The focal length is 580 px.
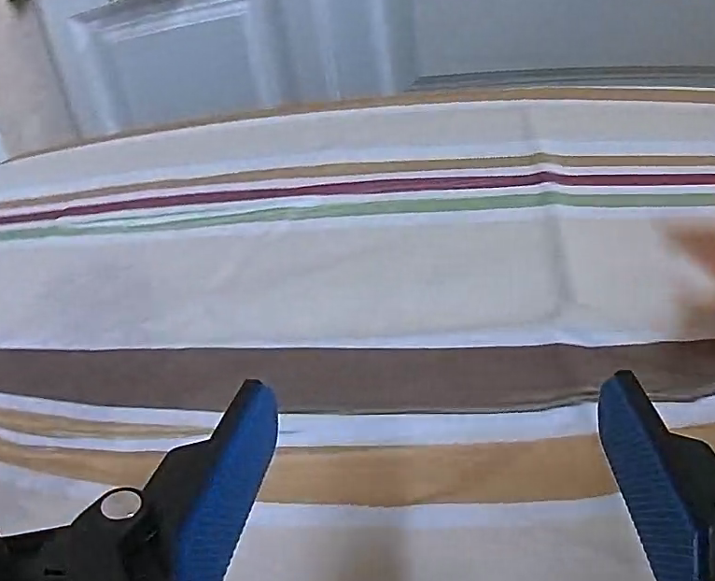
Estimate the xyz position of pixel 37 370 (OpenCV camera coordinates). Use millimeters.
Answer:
(-153, 40, 240)

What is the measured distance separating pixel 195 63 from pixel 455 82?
12.80 inches

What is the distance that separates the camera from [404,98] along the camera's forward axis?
0.384m

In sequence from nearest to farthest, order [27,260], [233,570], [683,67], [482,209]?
[233,570]
[482,209]
[27,260]
[683,67]

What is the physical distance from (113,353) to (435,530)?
160mm

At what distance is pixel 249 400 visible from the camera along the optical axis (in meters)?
0.114

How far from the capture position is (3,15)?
57.7 cm

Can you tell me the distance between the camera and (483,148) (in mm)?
319

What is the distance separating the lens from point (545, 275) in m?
0.233

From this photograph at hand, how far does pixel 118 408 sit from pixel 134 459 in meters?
0.029

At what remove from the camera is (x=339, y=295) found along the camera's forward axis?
0.246 meters

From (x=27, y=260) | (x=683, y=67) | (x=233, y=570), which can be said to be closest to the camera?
(x=233, y=570)

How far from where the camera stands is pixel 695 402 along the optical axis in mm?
172

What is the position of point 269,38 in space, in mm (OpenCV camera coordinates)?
(-111, -294, 627)

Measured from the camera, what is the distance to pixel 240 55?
0.641 m

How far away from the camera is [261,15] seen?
1.991 feet

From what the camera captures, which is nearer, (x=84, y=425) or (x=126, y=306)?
(x=84, y=425)

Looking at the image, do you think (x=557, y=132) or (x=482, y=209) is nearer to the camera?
(x=482, y=209)

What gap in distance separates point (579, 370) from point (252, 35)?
579mm

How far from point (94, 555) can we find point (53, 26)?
759 mm

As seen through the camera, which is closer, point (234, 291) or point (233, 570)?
point (233, 570)

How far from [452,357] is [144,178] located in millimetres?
254

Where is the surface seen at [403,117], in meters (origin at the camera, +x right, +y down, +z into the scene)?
(0.029, -0.113, 0.363)
